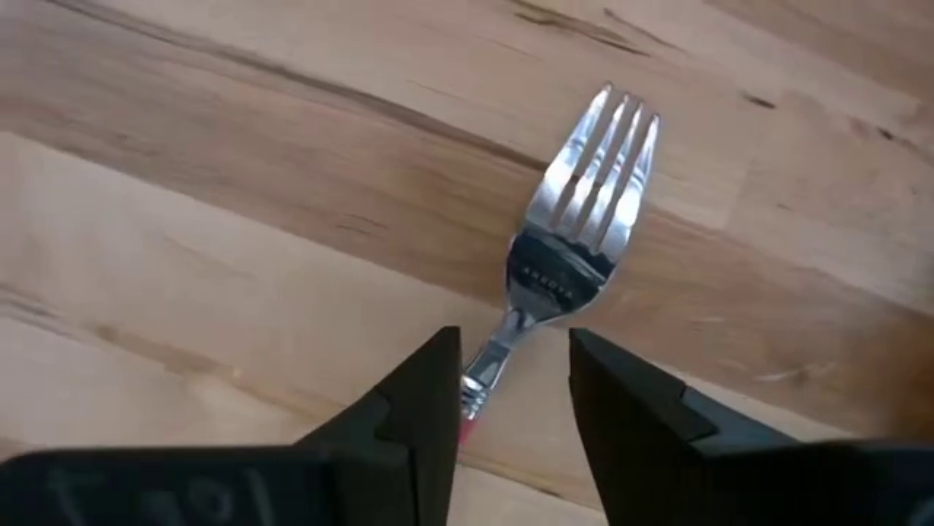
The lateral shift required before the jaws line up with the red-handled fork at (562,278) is 1.4 cm to the right.
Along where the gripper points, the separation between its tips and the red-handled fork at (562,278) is 2.8 cm.
